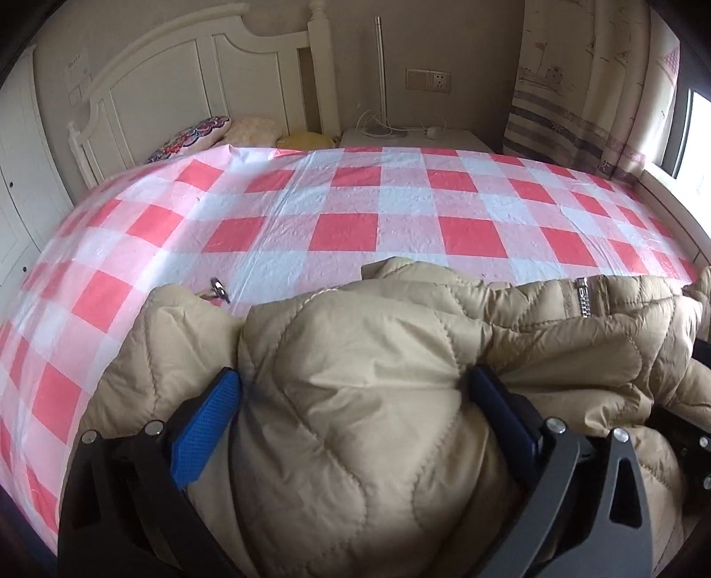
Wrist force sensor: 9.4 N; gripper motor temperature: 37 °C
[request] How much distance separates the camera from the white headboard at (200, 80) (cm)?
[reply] 75.0
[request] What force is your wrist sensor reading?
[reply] 9.4 N
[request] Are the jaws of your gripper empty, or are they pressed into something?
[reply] Pressed into quilted fabric
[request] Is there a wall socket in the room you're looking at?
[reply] Yes, there is a socket on the back wall.
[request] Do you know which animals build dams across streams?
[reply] Beavers build dams across streams using branches and mud.
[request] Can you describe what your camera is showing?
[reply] My gripper is up against a quilted beige garment on a bed with a red-and-white checked cover, with a headboard, pillows and a curtained window behind it.
